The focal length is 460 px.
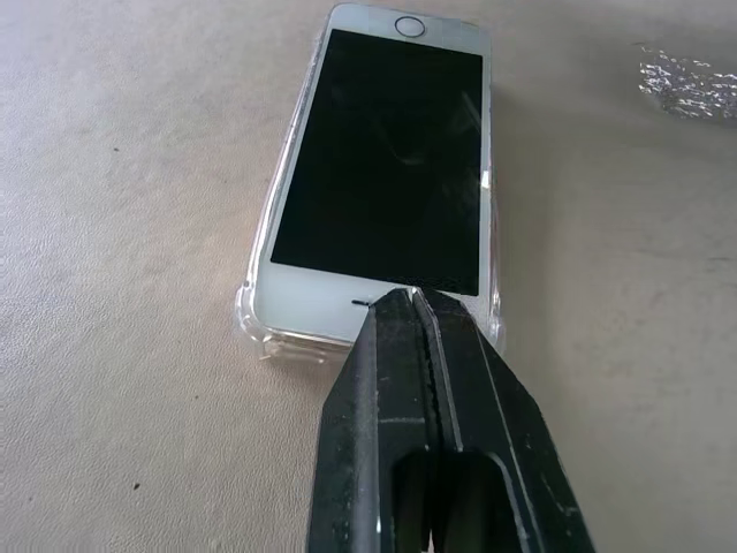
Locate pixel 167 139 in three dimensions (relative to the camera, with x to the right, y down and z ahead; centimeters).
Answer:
(-6.8, -4.6, 15.1)

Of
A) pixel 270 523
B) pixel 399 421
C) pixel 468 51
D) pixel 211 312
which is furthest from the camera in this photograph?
pixel 468 51

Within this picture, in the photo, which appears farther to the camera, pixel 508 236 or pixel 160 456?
pixel 508 236

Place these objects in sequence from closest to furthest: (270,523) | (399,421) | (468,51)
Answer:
(399,421) → (270,523) → (468,51)

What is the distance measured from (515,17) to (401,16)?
6.6cm

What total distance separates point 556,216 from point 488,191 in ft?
0.10

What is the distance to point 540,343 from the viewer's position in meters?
0.12

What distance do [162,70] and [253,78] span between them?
3.5cm

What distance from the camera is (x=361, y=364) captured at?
0.07 metres

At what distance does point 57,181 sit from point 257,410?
9.8 cm

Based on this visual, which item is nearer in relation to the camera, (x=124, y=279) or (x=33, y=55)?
(x=124, y=279)

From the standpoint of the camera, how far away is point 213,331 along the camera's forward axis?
11.5 centimetres

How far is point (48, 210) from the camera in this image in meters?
0.13

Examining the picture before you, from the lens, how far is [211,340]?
0.374 feet

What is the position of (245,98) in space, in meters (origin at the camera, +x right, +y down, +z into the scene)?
(-0.045, -0.066, 0.166)

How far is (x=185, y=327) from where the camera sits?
4.52 inches

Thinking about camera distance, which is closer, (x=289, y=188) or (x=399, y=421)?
(x=399, y=421)

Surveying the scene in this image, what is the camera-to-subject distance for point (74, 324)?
113mm

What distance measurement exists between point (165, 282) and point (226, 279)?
1.6 cm

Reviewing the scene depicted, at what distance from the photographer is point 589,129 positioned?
16.3 centimetres

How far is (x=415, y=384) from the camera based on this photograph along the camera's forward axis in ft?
0.21

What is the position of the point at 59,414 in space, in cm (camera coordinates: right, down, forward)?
(-7.0, 3.1, 10.1)

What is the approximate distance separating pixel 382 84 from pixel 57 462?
13.3 cm
